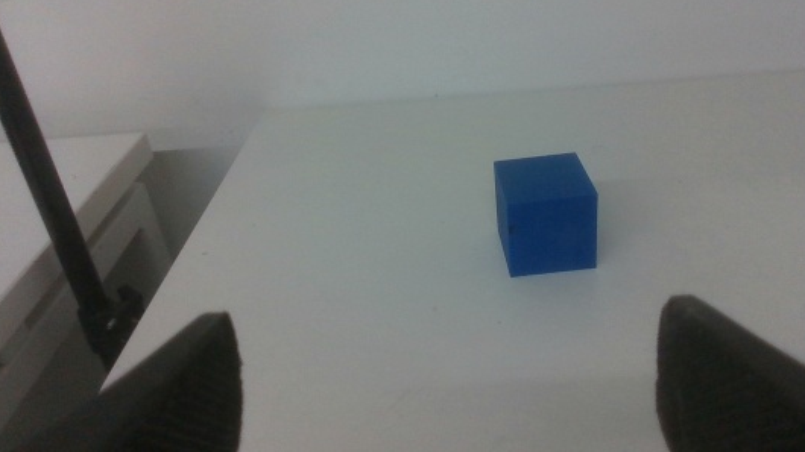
> If you read the photo like a line of English text, does the blue cube near (547, 216) come after or before the middle?
after
> If someone blew on the blue cube near (547, 216) from the side facing the middle of the photo, which way would it drift in the image, right or left?
right
